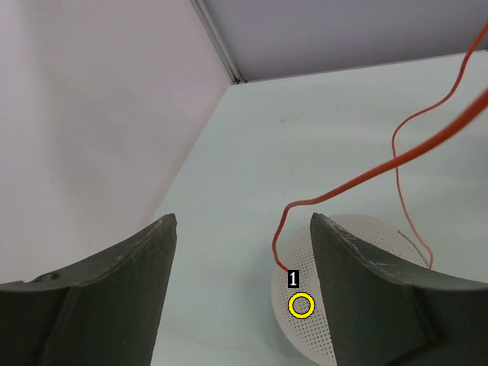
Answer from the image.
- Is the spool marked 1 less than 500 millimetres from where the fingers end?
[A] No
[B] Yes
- [B]
